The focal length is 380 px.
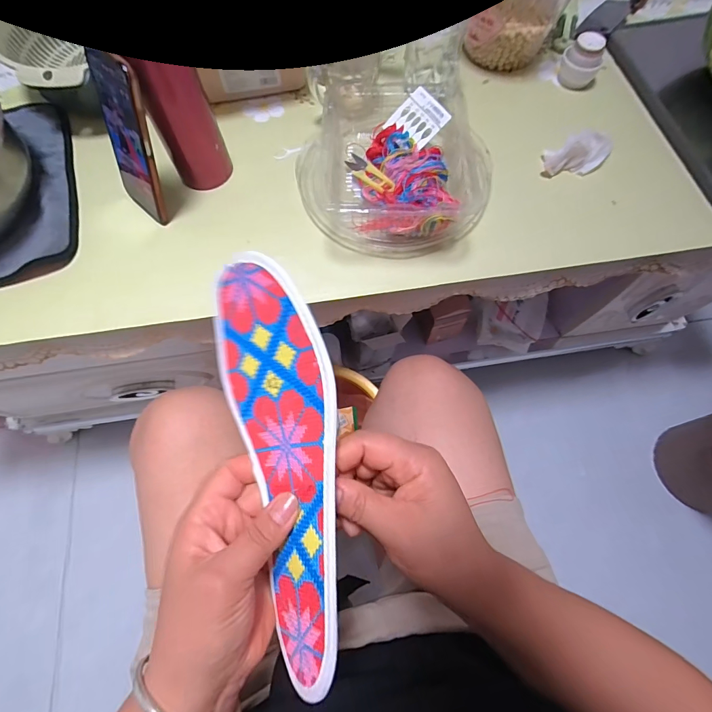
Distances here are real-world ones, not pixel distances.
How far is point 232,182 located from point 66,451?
737mm

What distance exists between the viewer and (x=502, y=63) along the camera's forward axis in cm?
54.6

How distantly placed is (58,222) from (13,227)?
0.05 m

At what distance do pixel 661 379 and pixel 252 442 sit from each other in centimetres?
103.9

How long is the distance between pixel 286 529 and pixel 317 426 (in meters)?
0.06

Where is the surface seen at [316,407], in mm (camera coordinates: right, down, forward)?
(-23, 30, 221)

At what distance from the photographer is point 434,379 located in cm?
47.7

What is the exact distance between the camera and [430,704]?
10.00 inches

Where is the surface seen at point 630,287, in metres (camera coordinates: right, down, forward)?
(0.431, -0.107, 0.599)

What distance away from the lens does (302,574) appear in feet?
0.72

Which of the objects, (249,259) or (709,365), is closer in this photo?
(249,259)

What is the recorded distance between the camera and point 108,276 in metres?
0.44

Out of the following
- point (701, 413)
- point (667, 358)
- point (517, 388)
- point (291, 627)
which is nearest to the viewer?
point (291, 627)

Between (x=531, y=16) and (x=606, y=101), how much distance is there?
155mm

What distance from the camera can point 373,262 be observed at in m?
0.46

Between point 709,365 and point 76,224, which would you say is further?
point 709,365

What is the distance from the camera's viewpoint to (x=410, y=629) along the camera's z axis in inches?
13.11

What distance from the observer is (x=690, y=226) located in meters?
0.47

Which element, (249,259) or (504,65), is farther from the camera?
(504,65)

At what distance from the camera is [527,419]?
3.708 ft

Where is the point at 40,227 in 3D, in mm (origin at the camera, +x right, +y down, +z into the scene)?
(-371, -151, 450)

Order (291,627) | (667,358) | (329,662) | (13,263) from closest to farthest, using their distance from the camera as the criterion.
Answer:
(329,662) → (291,627) → (13,263) → (667,358)

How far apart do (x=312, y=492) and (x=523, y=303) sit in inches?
26.37
